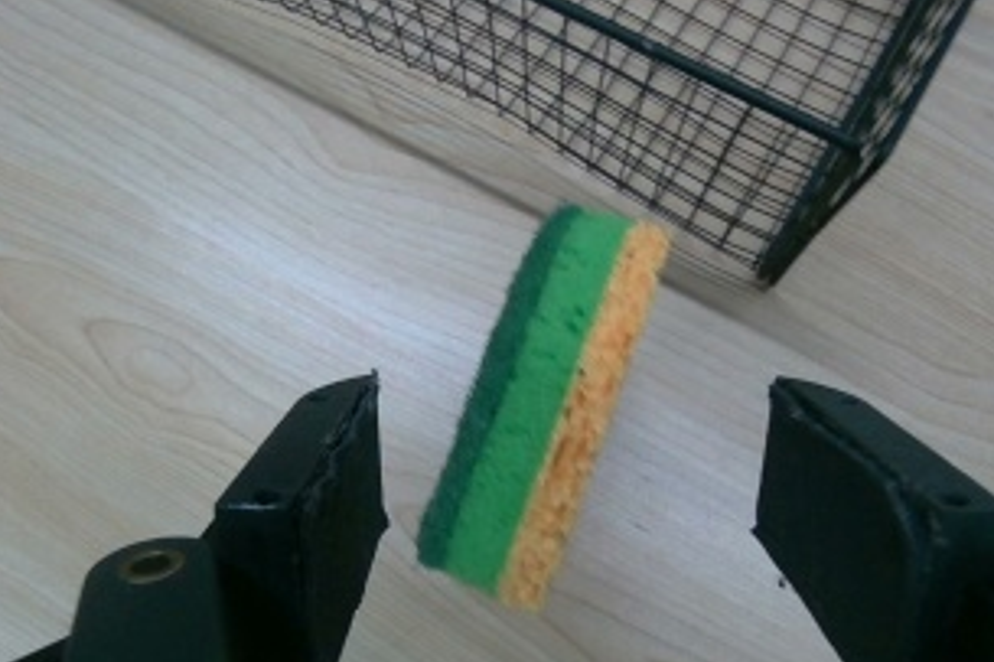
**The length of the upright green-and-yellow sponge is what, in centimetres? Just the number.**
7.6

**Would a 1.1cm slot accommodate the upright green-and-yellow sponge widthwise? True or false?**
false

